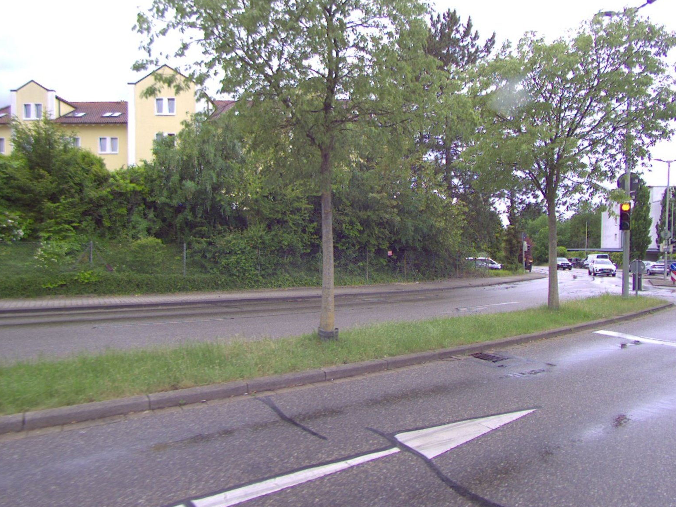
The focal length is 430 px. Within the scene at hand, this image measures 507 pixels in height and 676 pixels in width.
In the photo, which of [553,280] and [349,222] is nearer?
[553,280]

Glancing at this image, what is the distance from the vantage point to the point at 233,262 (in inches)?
641

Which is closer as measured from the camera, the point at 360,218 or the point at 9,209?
the point at 9,209

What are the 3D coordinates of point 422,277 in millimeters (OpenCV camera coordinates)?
(4654, 1281, 24338)

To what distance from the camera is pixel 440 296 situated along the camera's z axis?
15914mm

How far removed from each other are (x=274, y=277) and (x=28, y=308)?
864cm

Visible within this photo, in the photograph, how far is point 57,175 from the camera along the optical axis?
1451cm

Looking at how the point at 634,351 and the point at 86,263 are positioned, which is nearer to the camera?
the point at 634,351

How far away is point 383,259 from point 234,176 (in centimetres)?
853

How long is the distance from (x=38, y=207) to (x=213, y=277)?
6.58 m

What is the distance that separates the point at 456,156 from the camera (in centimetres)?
1116

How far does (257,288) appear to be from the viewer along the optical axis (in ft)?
54.0

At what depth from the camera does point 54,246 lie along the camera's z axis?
12.8 meters

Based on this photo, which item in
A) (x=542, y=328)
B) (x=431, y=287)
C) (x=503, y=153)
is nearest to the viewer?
(x=542, y=328)

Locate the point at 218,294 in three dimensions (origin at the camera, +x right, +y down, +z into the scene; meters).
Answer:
(-3.96, 1.30, 14.15)

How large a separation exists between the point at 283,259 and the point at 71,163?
846cm

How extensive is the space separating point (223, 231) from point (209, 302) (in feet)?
13.1

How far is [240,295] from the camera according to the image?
14.2 meters

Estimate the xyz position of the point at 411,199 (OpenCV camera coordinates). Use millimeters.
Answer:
(3748, -2662, 22660)

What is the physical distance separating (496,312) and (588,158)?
6127mm

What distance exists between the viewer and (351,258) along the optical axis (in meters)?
22.5

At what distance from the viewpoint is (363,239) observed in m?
21.3

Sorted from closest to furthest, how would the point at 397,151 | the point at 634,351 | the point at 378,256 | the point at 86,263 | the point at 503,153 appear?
the point at 397,151 → the point at 634,351 → the point at 503,153 → the point at 86,263 → the point at 378,256
